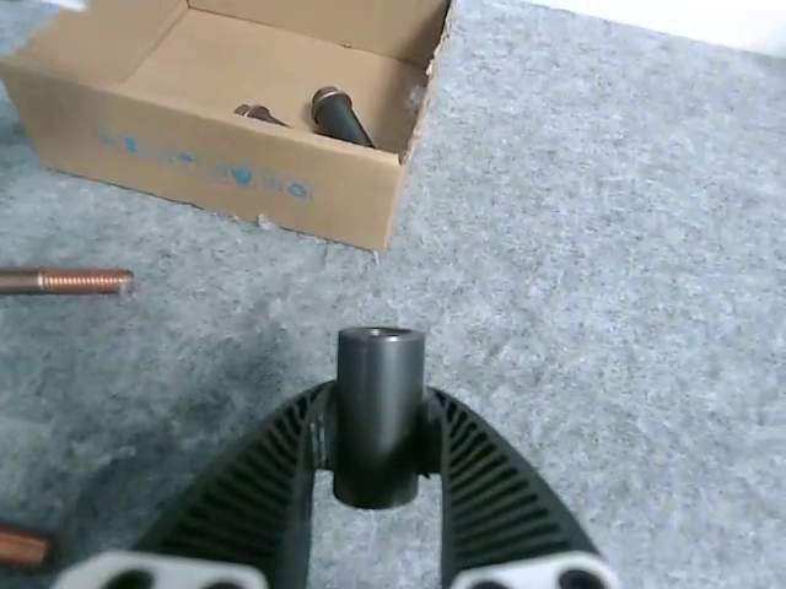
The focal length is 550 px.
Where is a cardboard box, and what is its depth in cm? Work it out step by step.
Location: (220, 173)
Opposite edges: (38, 32), (416, 127)
Size in the image = √((416 - 38)² + (127 - 32)²) = 390 px
Real size ≈ 16.5 cm
Depth = focal length · real size / size in the image = 550 · 16.5 / 390 = 23.3 cm
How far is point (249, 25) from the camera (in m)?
0.316
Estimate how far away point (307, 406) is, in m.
0.116
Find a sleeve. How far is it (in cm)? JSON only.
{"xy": [380, 417], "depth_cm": 11.7}
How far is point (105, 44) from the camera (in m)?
0.249
